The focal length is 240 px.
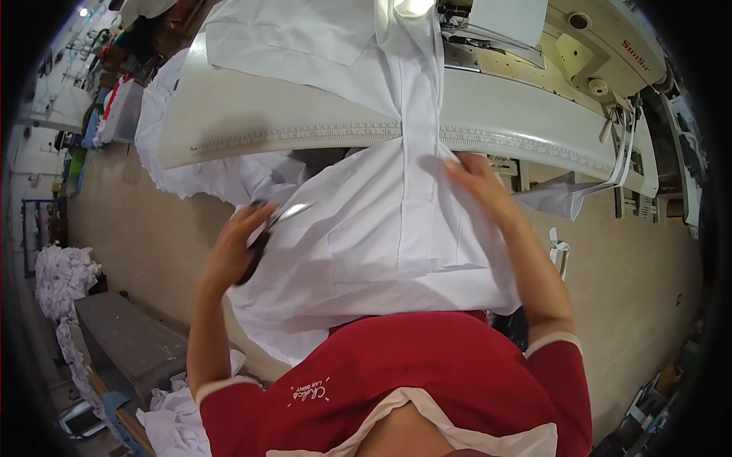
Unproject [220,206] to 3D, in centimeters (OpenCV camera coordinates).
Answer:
(-76.2, -15.8, 115.0)

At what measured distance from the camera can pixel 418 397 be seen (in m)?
0.166

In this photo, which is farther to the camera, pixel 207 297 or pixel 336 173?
pixel 336 173

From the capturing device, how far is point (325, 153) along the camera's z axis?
680 millimetres

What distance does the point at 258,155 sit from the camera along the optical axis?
0.621m

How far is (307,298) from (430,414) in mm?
285

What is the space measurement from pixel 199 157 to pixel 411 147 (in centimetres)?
36.8

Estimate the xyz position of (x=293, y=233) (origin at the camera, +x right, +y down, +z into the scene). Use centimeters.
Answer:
(-11.4, -0.3, 41.3)

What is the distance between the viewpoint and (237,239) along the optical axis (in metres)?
0.280

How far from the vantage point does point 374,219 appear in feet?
1.188

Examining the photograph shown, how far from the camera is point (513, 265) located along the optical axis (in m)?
0.287

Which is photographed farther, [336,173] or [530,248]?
[336,173]

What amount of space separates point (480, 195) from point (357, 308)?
223 millimetres

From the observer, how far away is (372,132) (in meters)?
0.300

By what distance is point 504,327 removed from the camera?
49.3 cm

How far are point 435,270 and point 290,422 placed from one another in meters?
0.270

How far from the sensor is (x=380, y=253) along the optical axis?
1.170 feet

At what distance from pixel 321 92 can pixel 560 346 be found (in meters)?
0.478

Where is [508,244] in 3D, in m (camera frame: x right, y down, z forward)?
(0.212, 0.013, 0.281)

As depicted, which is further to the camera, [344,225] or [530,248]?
[344,225]

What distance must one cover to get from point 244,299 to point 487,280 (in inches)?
19.60
